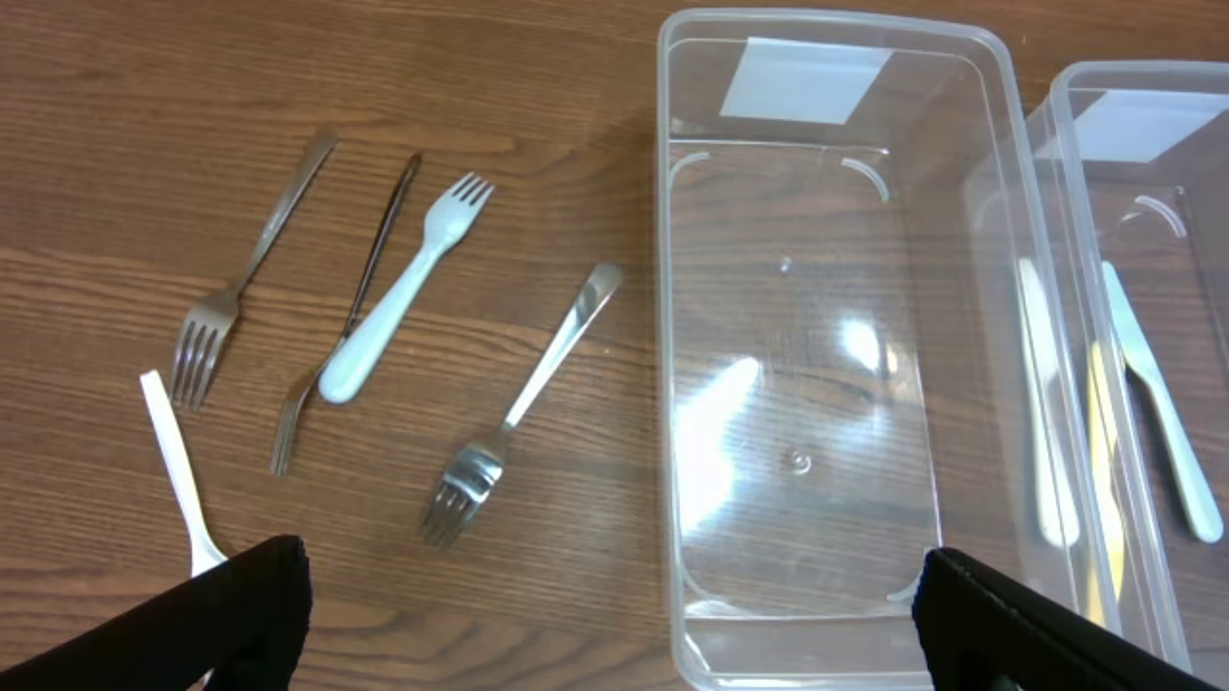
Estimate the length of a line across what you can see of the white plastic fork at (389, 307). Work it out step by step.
True size ≈ 15.8 cm
Edges: (328, 400), (477, 177)
Size in the image = sqrt((477 - 328)^2 + (400 - 177)^2) = 268 px
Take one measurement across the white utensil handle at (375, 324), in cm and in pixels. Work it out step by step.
True size ≈ 10.2 cm
Edges: (328, 400), (424, 247)
Size in the image = sqrt((424 - 328)^2 + (400 - 247)^2) = 181 px
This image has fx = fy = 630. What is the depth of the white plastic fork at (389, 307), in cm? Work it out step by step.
Depth = focal length * true size / size in the image = 630 * 15.8 / 268 = 37.1 cm
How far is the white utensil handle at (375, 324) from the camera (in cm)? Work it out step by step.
Depth = focal length * true size / size in the image = 630 * 10.2 / 181 = 35.5 cm
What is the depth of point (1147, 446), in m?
0.38
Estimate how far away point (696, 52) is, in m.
0.33
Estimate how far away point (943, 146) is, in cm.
37.6
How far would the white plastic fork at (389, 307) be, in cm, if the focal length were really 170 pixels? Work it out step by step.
Depth = focal length * true size / size in the image = 170 * 15.8 / 268 = 10.0 cm
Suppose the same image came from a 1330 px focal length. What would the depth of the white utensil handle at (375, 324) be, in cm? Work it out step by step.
Depth = focal length * true size / size in the image = 1330 * 10.2 / 181 = 75.0 cm
